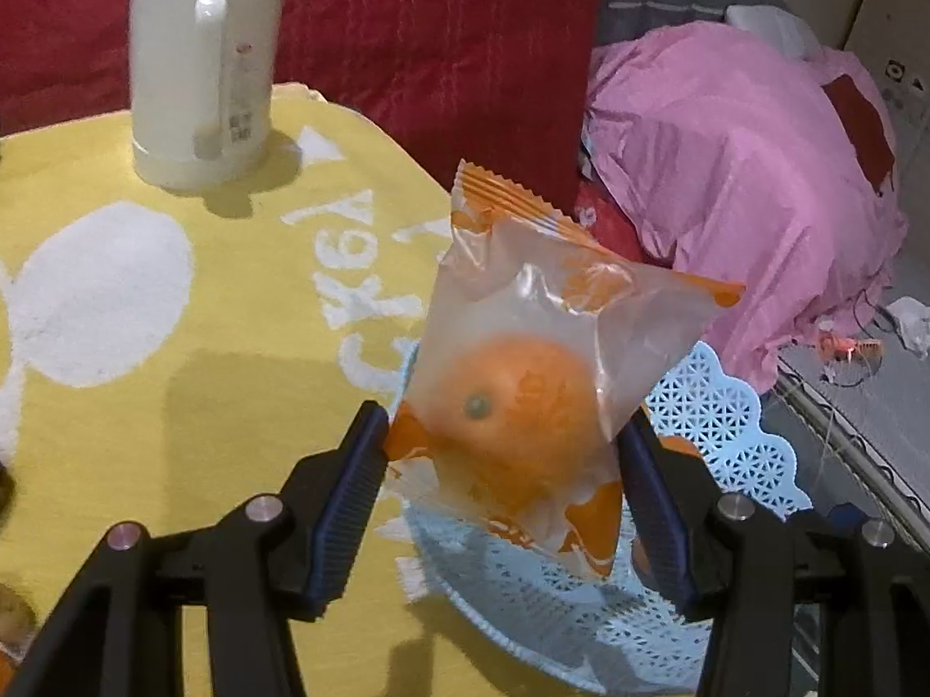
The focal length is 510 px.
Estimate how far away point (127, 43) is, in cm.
57.5
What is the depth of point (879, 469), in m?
0.756
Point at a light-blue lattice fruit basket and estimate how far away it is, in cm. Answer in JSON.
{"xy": [611, 635], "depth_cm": 16.9}
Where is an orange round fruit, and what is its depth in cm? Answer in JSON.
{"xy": [511, 418], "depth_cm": 9.4}
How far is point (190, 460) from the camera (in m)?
0.191
